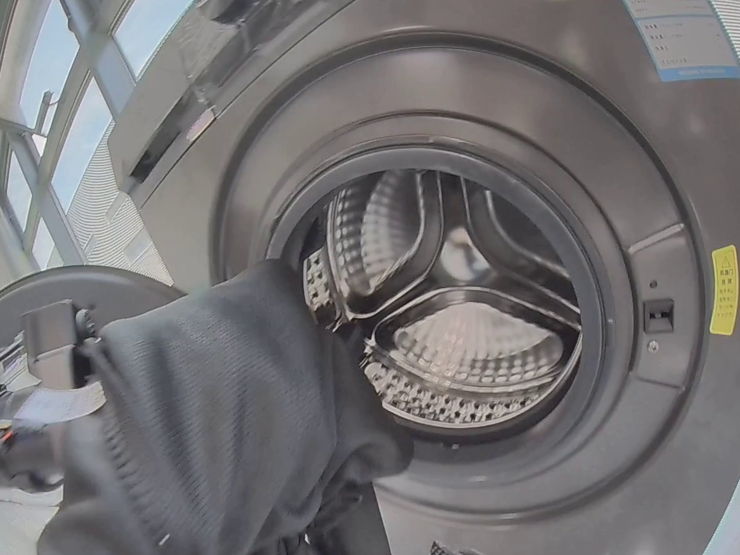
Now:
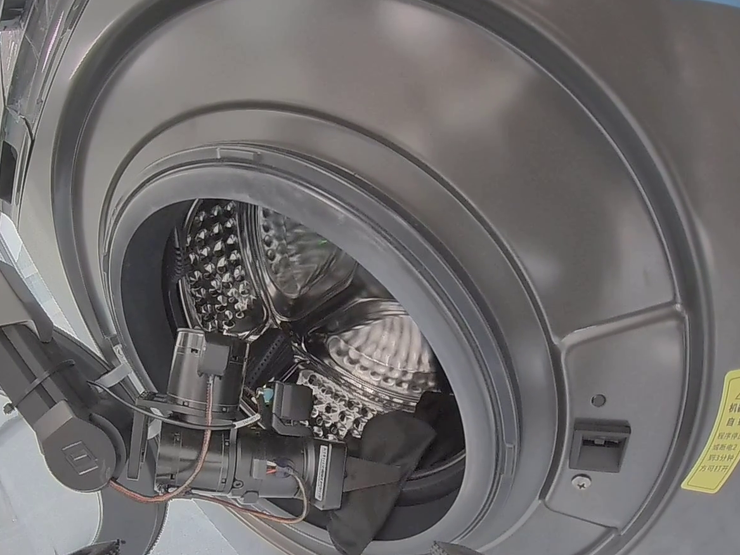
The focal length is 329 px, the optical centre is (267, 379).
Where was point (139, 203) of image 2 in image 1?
[340, 170]
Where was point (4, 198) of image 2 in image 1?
[136, 178]
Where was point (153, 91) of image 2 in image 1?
[371, 94]
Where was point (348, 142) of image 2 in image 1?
[514, 143]
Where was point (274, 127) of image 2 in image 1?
[469, 129]
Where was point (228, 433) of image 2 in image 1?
moved
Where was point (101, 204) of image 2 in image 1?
[281, 175]
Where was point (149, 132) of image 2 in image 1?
[358, 121]
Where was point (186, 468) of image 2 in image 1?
moved
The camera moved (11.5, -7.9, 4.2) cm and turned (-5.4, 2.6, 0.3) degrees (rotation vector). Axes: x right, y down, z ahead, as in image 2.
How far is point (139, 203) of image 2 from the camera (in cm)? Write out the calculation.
In image 1: (340, 170)
Lens distortion: too large to triangulate
Depth by eye ≈ 16.3 cm
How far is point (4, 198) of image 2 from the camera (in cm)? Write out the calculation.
In image 1: (136, 178)
Lens distortion: too large to triangulate
Depth by eye ≈ 28.1 cm
